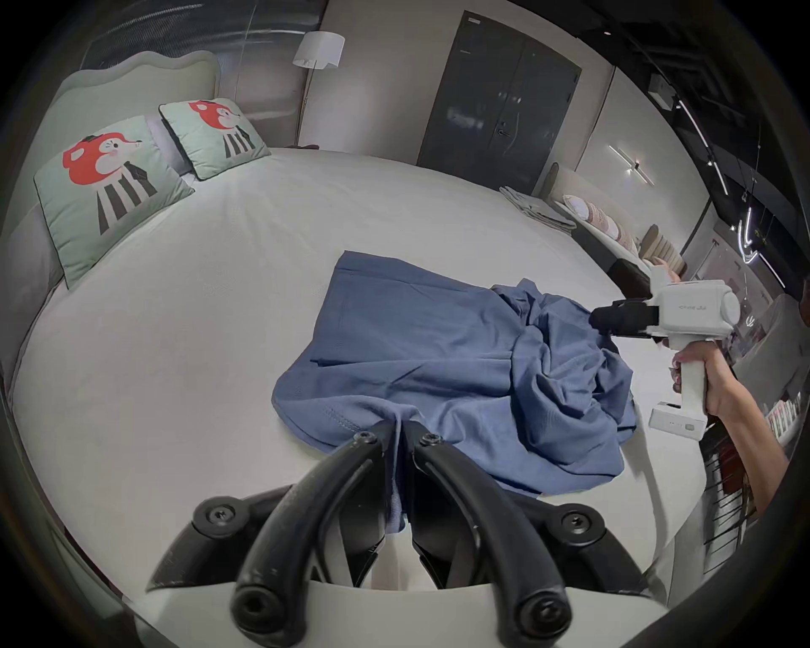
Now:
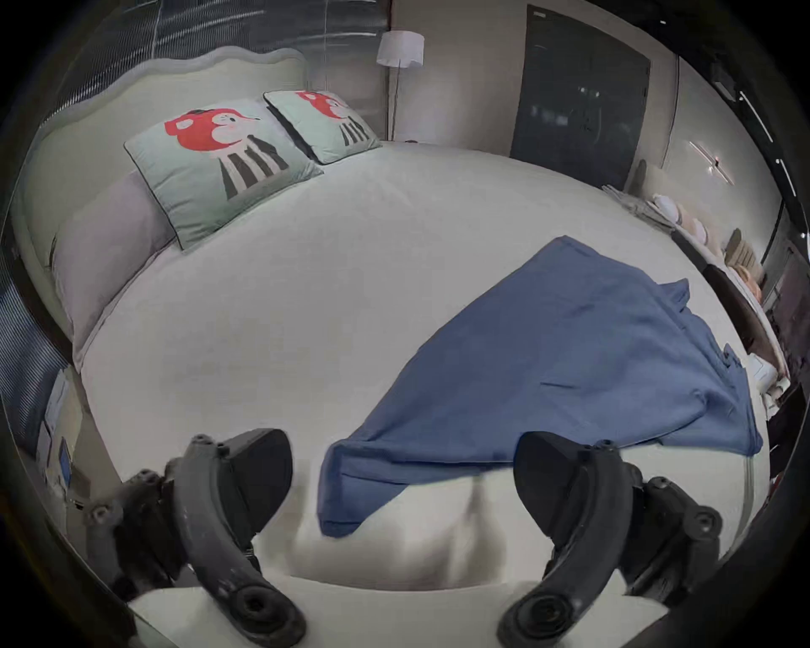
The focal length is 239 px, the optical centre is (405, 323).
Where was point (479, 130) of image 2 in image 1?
[389, 133]
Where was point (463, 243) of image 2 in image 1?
[266, 271]
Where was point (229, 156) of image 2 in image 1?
[105, 188]
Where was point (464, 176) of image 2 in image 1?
[325, 186]
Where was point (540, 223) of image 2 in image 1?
[378, 234]
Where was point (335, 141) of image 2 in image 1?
[216, 155]
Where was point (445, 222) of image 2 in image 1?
[263, 247]
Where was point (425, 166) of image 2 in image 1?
[292, 178]
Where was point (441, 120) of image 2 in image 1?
[351, 123]
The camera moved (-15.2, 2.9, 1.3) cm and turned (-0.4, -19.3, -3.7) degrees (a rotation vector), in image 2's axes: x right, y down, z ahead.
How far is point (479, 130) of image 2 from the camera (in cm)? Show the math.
Same point in image 1: (389, 133)
Lens distortion: too large to triangulate
Estimated depth: about 190.1 cm
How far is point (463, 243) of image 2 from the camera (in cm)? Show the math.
Same point in image 1: (266, 271)
Lens distortion: too large to triangulate
Estimated depth: about 30.2 cm
